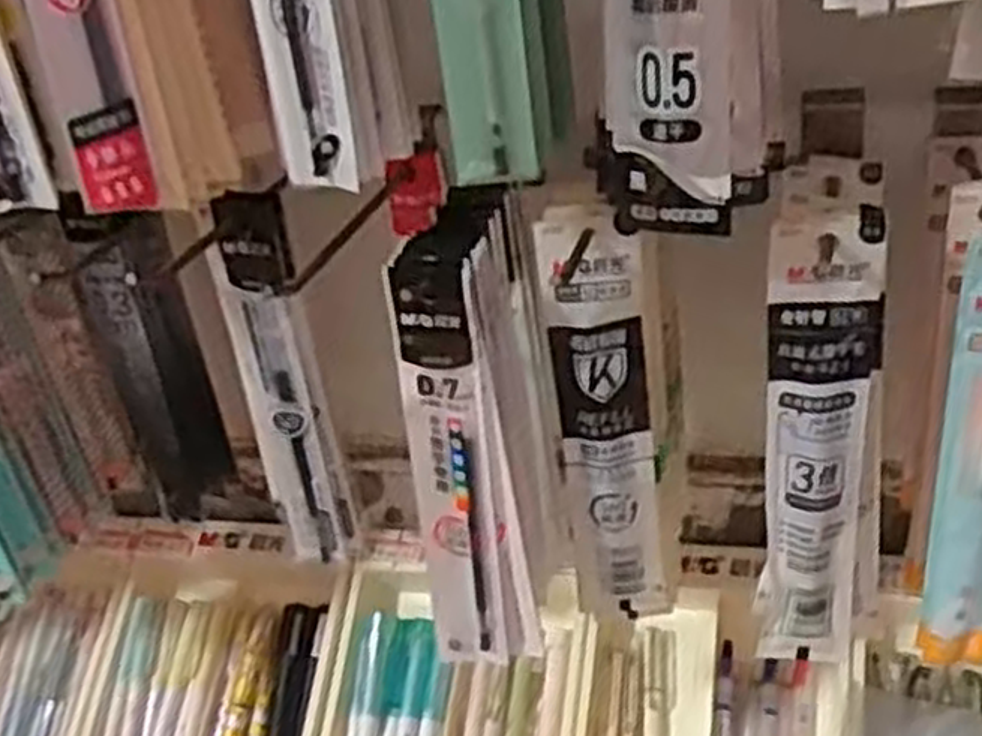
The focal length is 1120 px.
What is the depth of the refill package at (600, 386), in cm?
43.4
